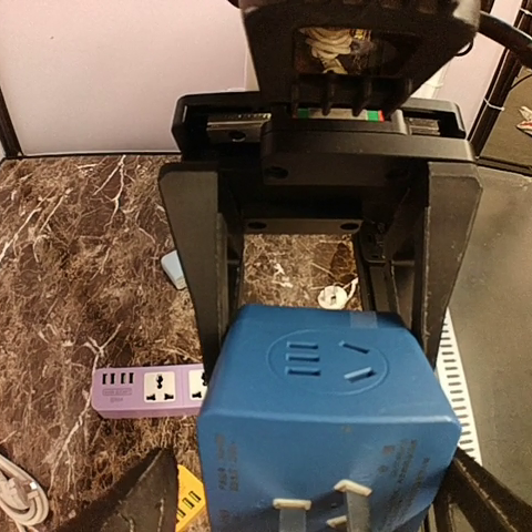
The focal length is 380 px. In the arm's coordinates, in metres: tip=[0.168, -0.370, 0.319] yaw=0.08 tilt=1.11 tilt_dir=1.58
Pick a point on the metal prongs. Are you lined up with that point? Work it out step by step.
Metal prongs: at (292, 514)
Where the gripper would land, going straight down: (309, 469)
Error right in the picture ~ -0.005 m
Error up in the picture ~ -0.014 m
Picture right, in the arm's axes = (cos(yaw), sin(yaw)) = (cos(0.08), sin(0.08)) = (0.997, 0.080)
Picture up, in the arm's axes = (-sin(yaw), cos(yaw)) = (-0.080, 0.997)
Move = error right * picture right + error up * picture up = -0.005 * (0.997, 0.080) + (-0.014) * (-0.080, 0.997) = (-0.004, -0.014) m
New position = tip + move = (0.168, -0.370) + (-0.004, -0.014) = (0.164, -0.384) m
Distance to move = sqrt((-0.004)**2 + (-0.014)**2) = 0.015 m
Lined up (within 0.02 m)? 0.015 < 0.02, so yes
